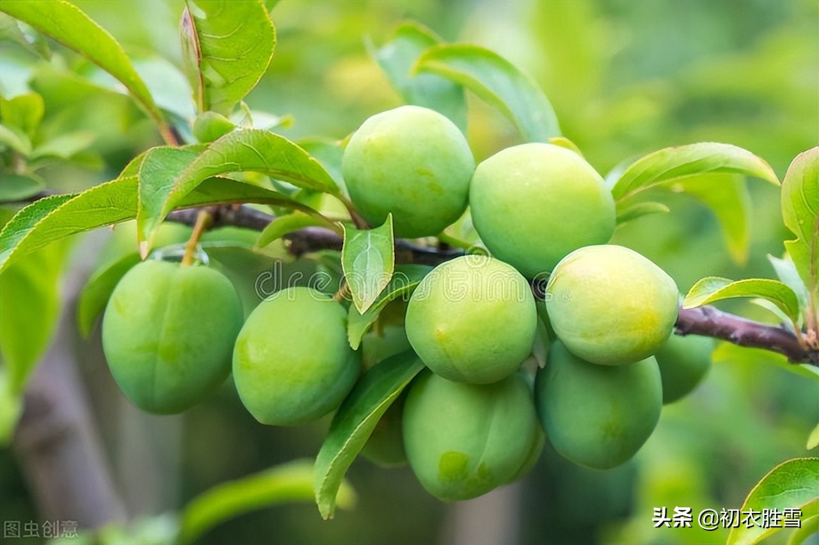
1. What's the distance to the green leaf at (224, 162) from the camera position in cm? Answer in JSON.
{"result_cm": 30.4}
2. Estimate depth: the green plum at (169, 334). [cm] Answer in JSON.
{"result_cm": 34.3}
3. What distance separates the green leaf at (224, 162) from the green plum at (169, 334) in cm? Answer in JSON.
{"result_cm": 6.4}
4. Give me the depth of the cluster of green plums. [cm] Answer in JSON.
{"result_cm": 30.6}
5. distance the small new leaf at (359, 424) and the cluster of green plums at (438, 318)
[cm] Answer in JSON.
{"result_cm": 3.7}
